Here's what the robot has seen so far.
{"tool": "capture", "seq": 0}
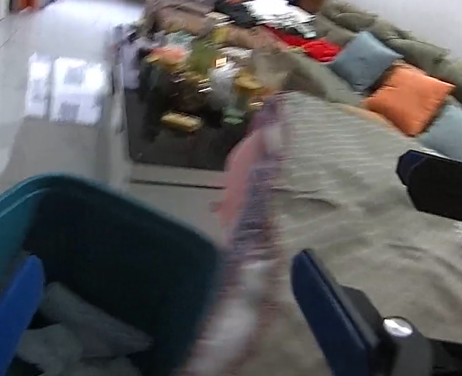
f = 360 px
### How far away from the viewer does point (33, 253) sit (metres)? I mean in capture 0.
0.28 metres

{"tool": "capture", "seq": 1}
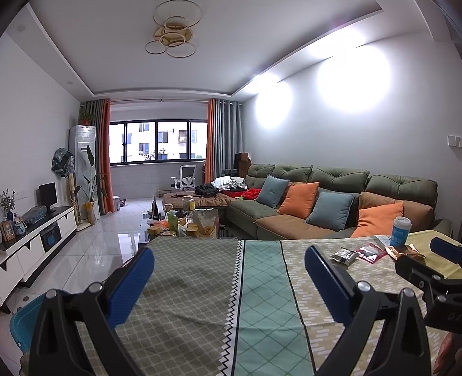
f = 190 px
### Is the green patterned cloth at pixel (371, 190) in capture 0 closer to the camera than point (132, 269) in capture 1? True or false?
false

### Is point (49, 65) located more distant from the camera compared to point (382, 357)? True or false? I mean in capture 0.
true

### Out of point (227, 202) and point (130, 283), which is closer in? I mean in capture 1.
point (130, 283)

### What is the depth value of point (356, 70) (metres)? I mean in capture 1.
1.41 metres

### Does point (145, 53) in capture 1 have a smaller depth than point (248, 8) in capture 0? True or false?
true

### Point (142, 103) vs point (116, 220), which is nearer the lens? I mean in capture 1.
point (116, 220)

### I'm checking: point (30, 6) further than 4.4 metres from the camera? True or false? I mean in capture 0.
false

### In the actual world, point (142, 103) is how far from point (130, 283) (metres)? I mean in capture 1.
4.14 metres

